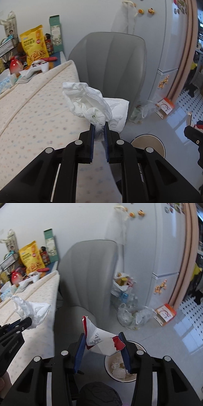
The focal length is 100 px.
Distance of the crumpled white tissue at <89, 103> from the lens? Answer in a sentence.
From the viewpoint of this photo, the crumpled white tissue at <89, 103> is 4.3 in away.
Which is nearer in depth, the dotted table at <20, 122> or the surface at <140, 138>? Answer in a sentence.
Between the surface at <140, 138> and the dotted table at <20, 122>, the nearer to the camera turns out to be the dotted table at <20, 122>.
please estimate depth for the surface at <96, 153>
Answer in a sentence.
The surface at <96, 153> appears at a camera distance of 7.0 in.
Is the surface at <108, 164> set back farther from the camera than the surface at <108, 148>? True or false?
True.
